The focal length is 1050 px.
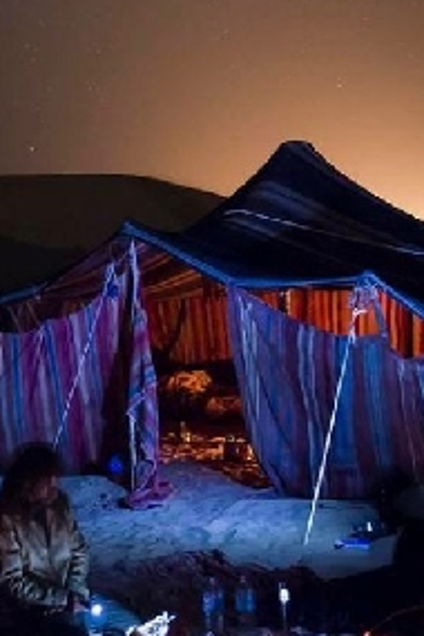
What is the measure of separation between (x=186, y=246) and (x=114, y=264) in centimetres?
101

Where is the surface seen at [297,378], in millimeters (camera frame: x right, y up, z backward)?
(710, -492, -8773)

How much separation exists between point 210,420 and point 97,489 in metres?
2.95

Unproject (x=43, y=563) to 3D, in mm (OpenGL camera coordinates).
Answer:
(-797, -1150, -5097)

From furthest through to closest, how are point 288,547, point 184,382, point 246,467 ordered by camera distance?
point 184,382 > point 246,467 > point 288,547

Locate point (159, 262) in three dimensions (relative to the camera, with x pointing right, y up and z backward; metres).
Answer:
(-0.48, 0.51, -9.54)

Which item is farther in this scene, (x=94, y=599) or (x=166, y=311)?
(x=166, y=311)

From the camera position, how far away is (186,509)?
8760mm

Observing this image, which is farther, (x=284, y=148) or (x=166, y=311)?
(x=166, y=311)

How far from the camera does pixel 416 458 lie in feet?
28.0

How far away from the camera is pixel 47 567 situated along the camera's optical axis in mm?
5112

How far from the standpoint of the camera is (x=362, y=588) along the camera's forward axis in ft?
18.7

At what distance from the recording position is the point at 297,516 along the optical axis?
8310 millimetres

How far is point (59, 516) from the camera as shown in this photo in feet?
16.9

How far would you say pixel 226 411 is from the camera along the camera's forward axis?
12343 mm

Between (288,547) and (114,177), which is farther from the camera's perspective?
(114,177)

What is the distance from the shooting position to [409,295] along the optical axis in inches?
272

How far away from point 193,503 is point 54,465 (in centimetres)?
413

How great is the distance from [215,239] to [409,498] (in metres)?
2.43

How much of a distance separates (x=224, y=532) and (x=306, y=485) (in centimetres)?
120

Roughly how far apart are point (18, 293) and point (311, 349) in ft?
8.09

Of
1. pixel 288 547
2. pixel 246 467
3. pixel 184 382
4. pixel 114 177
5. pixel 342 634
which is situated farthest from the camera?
pixel 114 177

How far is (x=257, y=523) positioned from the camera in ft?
26.7
